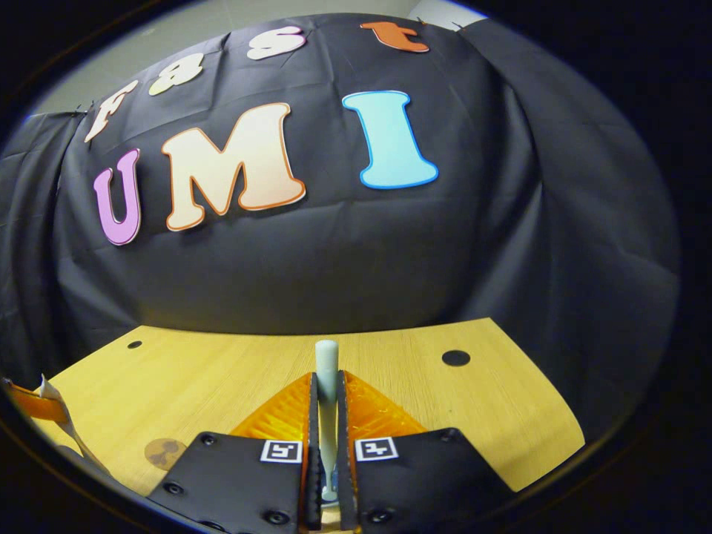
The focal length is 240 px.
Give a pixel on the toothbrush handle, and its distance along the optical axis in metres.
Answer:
[326, 357], 0.131 metres

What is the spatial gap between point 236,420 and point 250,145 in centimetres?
63.4

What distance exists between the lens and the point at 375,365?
396 millimetres

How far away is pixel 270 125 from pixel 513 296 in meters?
0.789

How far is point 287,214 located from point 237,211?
0.404ft

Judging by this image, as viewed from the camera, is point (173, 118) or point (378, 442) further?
point (173, 118)

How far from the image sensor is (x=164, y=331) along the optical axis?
558 mm

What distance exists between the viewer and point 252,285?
53.1 cm

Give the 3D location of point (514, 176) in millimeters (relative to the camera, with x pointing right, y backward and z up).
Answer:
(426, -481, 268)

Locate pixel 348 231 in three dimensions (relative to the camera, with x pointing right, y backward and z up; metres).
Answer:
(-0.016, -0.509, 0.088)

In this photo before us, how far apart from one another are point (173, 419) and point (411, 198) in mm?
679

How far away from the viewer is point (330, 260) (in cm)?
52.1

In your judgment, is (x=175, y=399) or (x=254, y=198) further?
(x=254, y=198)

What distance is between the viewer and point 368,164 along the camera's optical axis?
48.3cm

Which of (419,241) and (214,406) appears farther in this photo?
(419,241)

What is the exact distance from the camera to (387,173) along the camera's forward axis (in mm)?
487

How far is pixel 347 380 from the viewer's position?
0.420 feet

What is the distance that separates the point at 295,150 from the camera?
0.470 metres
